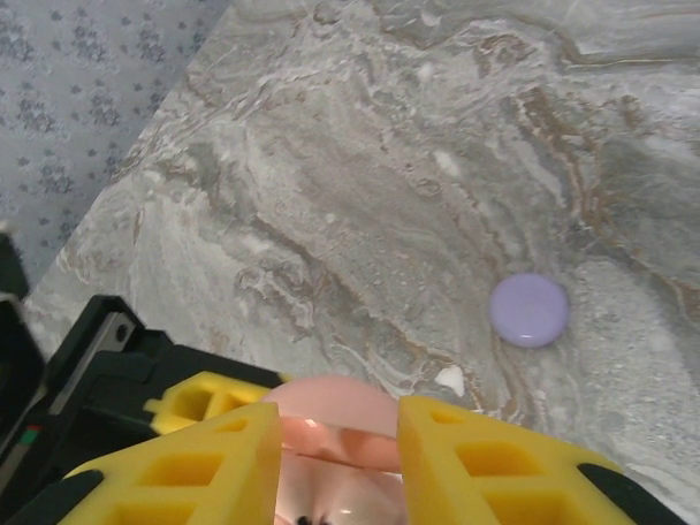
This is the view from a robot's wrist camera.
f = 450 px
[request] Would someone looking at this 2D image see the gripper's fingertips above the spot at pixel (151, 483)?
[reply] Yes.
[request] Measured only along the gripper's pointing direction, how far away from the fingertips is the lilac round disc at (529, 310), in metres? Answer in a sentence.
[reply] The axial distance from the jaws to the lilac round disc at (529, 310) is 0.176 m.
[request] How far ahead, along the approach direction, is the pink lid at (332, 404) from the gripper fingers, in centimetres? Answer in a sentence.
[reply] The approach-axis offset between the TCP and the pink lid at (332, 404) is 1.5 cm.
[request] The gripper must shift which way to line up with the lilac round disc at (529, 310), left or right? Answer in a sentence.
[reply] In this image, the lilac round disc at (529, 310) sits on the gripper's right.
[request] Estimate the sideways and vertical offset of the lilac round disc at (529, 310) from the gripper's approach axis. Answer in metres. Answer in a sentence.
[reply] It's 0.126 m right and 0.087 m down in the gripper's frame.
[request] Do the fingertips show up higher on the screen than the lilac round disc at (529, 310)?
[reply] No.
